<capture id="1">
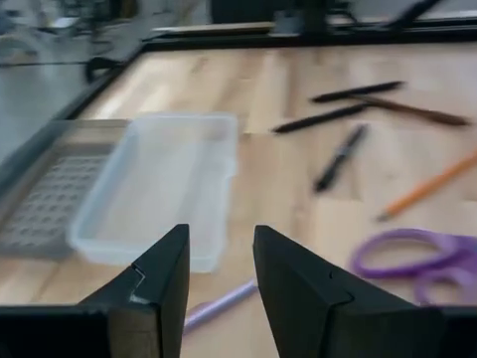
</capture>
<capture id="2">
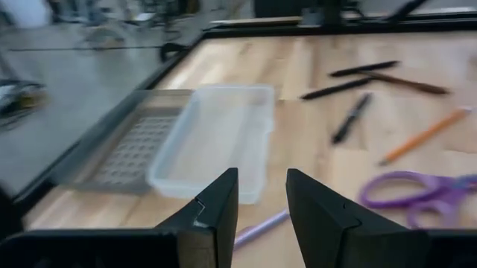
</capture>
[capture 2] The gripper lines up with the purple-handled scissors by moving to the right.
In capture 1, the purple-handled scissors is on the right.
